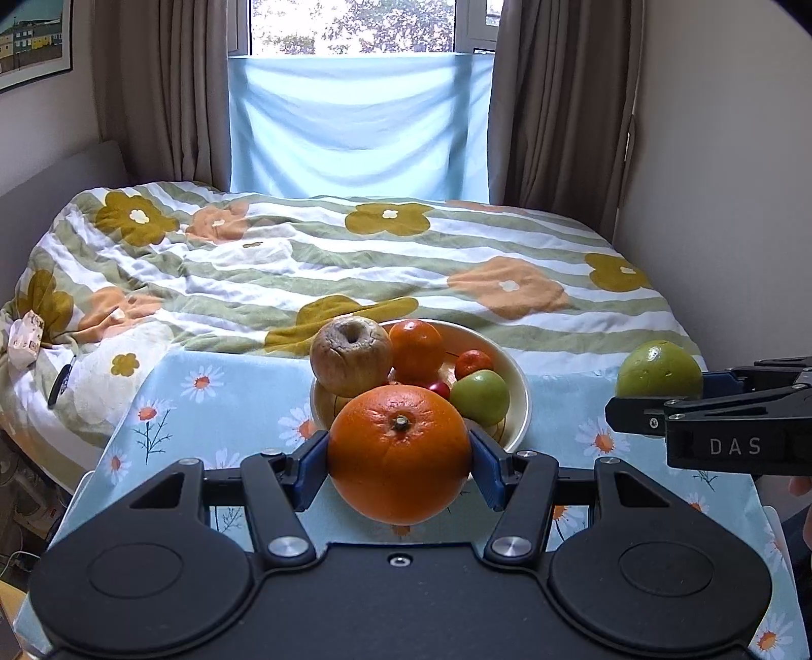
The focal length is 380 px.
- Quick one: in the image, is the orange near <399, 448> right of the light blue daisy cloth near <218, 408> or left of it?
A) right B) left
- A)
- Okay, so there's the light blue daisy cloth near <218, 408>. Is the orange near <399, 448> farther from the camera than that, or closer?
A) farther B) closer
- B)
- Which direction, right or left, gets the light blue daisy cloth near <218, 408> over to the wrinkled brown apple?
A) right B) left
- A)
- Does the orange near <399, 448> measure less than 10cm in width?
A) No B) Yes
- B)
- Is the wrinkled brown apple closer to the camera than the orange near <399, 448>? Select closer if so, farther if not.
A) farther B) closer
- A)
